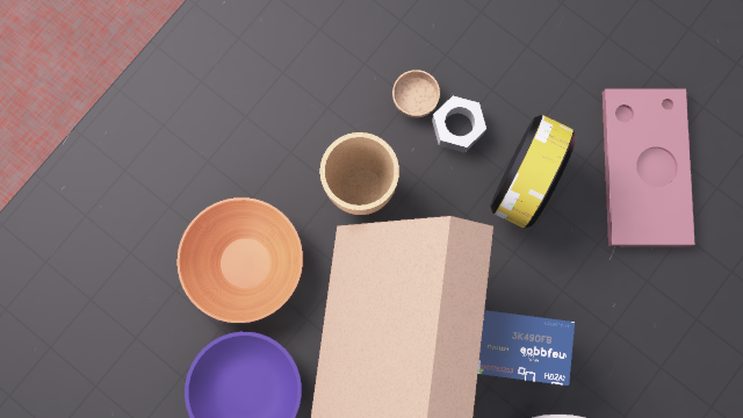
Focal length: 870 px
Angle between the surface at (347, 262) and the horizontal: 56 degrees
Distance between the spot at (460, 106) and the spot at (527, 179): 104 mm
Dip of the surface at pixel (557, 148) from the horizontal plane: 20 degrees
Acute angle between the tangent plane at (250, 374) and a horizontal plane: 0 degrees
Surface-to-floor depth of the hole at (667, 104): 5 mm
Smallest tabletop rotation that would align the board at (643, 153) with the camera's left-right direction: 90 degrees
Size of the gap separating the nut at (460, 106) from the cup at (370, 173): 48 mm
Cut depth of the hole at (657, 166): 4 mm
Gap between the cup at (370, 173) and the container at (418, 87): 45 mm
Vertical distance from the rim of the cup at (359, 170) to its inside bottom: 69 mm
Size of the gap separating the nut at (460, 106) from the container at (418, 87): 4 mm
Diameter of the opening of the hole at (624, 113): 15 mm
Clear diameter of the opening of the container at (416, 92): 36 mm
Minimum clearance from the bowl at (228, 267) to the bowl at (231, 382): 10 mm
